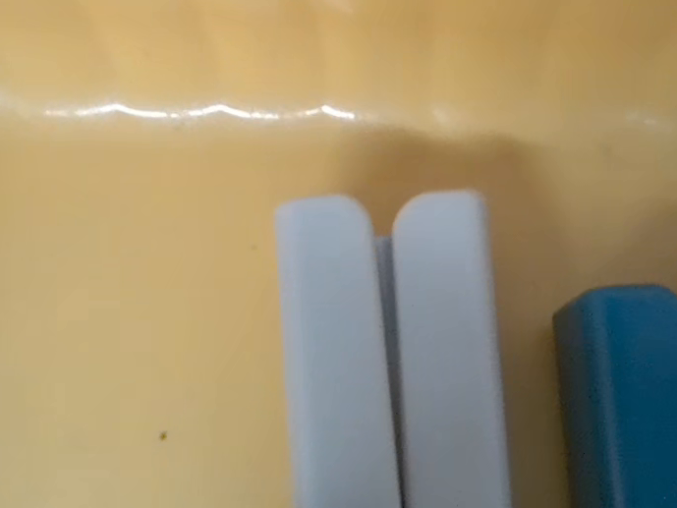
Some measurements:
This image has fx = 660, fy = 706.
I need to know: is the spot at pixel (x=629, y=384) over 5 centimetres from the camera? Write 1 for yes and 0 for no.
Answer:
1
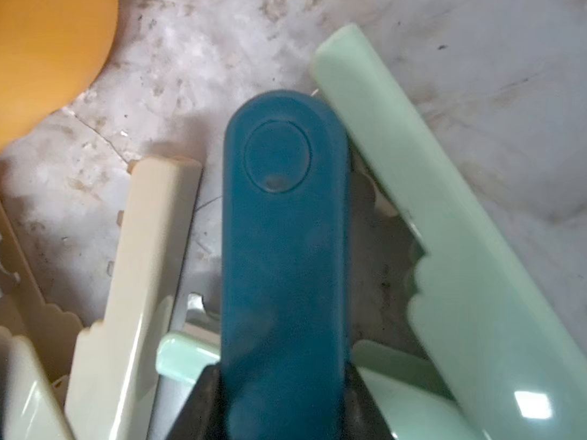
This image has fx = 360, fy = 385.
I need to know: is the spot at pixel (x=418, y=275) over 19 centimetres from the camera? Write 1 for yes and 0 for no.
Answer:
0
